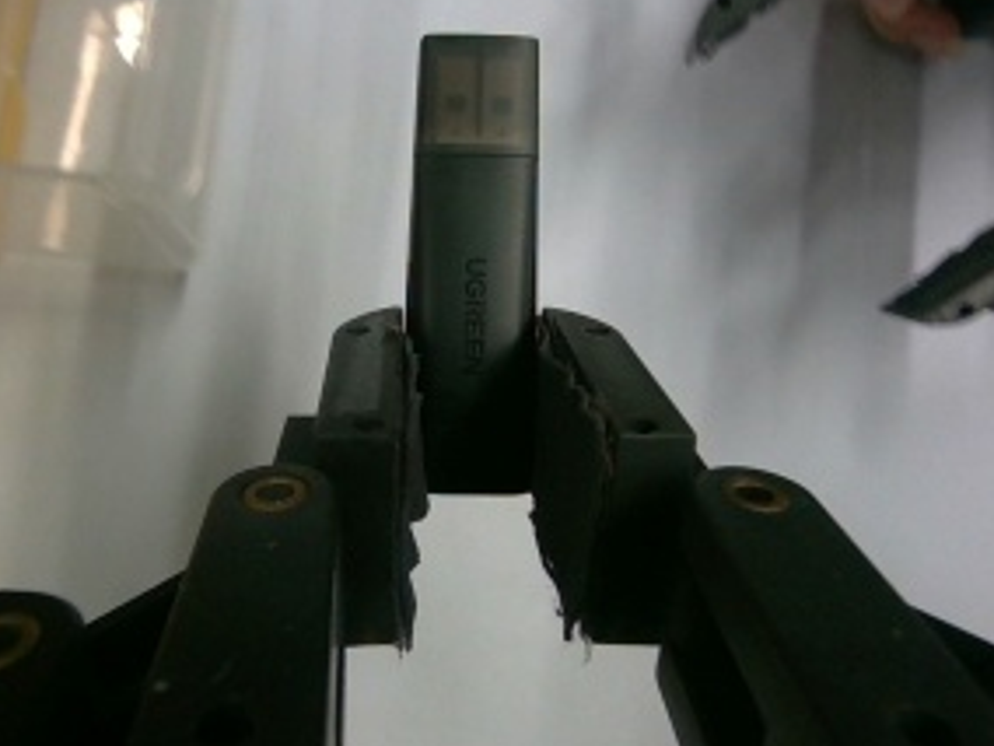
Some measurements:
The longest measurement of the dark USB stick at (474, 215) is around 5 cm.
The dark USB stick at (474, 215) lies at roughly 9 cm from the camera.
